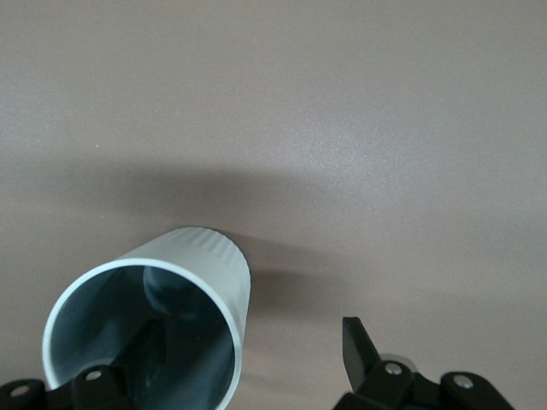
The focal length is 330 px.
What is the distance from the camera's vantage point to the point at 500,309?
22.6cm

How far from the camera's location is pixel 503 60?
20.7cm

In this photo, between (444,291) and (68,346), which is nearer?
(68,346)

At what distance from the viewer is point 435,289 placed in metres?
0.225

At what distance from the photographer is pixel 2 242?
22.2 centimetres

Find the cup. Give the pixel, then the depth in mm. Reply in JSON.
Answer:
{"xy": [205, 265], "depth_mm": 156}

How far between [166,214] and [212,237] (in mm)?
40

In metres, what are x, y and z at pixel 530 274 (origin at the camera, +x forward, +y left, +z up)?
(0.223, -0.173, -0.047)

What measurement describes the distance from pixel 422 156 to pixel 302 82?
0.092 metres

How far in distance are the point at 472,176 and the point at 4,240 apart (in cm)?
31.6

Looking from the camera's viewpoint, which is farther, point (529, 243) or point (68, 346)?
point (529, 243)

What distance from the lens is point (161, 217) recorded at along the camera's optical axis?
8.69 inches

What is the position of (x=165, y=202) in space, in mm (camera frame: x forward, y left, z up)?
(219, 73, 2)

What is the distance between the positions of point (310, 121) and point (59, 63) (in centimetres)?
16.5

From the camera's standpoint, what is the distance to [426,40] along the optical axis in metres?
0.206

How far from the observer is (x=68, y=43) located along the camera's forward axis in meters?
0.207

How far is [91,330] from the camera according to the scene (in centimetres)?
16.5
